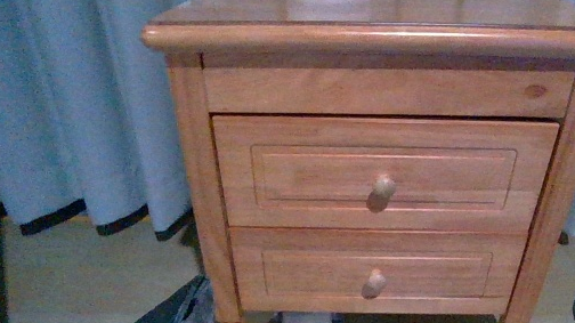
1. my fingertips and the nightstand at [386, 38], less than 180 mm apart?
No
